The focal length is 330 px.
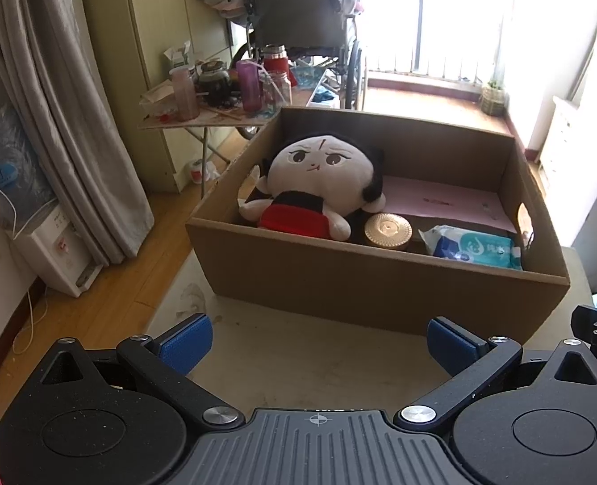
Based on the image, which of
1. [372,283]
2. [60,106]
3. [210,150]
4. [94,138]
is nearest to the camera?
[372,283]

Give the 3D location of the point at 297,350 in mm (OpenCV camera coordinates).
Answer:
(-2, 115, 347)

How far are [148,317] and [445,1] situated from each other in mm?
2547

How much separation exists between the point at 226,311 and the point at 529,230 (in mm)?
415

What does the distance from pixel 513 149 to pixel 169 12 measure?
1.379 metres

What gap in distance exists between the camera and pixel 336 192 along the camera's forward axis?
1.283 feet

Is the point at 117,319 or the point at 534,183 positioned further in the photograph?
the point at 117,319

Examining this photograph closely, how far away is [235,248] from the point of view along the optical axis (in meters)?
0.321

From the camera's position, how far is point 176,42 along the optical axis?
120.3 cm

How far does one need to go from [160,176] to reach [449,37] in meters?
2.122

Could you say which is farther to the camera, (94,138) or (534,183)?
(94,138)

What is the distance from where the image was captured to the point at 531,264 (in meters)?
0.315

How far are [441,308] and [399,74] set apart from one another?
2365mm

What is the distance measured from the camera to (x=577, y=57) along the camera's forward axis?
105.1 cm

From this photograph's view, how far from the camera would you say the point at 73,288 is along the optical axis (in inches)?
43.22

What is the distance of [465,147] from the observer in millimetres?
435

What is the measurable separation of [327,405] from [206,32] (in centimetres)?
168.2

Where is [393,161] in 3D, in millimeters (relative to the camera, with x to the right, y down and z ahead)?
(145, -125, 493)

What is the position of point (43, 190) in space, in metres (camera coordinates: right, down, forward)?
(-0.900, -0.176, 0.911)

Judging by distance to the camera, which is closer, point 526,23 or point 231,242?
point 231,242

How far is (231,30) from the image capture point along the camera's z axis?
5.142 feet

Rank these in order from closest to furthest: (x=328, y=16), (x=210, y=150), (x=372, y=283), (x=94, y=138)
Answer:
1. (x=372, y=283)
2. (x=94, y=138)
3. (x=328, y=16)
4. (x=210, y=150)

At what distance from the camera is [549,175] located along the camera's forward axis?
4.269 ft
